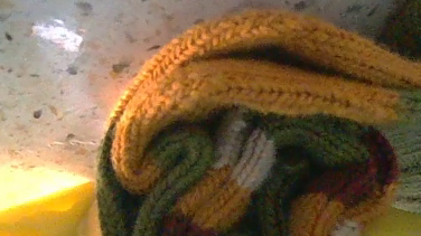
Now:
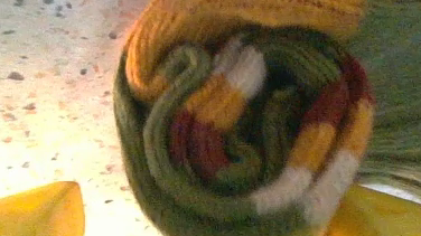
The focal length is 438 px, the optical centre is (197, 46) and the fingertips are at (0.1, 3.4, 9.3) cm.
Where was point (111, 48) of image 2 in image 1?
[71, 85]
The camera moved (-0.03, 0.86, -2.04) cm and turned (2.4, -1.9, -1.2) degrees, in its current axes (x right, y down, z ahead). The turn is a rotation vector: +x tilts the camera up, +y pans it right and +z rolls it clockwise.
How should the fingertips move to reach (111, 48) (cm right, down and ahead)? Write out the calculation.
Same point in image 1: (71, 85)
Lens distortion: small
Without the rotation = (71, 85) rotated by (-2.4, 1.9, 1.2) degrees = (85, 101)
Shift in y = 101 - 48 = 53 px
Pixels from centre = 101 - 46 = 55 px
Depth = (focal length * move down - pixels from centre * move ahead) / shift = (438 * 0.86 - 55 * (-2.04)) / 53 = (376.68 - (-112.2)) / 53 = 488.88 / 53 = 9.2 cm
Right of the camera = (x - centre x) * depth / focal length = (111 - 197) * 9.2 / 438 = -1.8 cm
Down from the camera = (y - centre y) * depth / focal length = (48 - 46) * 9.2 / 438 = 0.0 cm
From the fingertips = (right, down, depth) - fingertips = (-1.8, 0.0, 9.2) - (0.1, 3.4, 9.3) = (-1.9, -3.4, -0.1) cm
Between the fingers? no
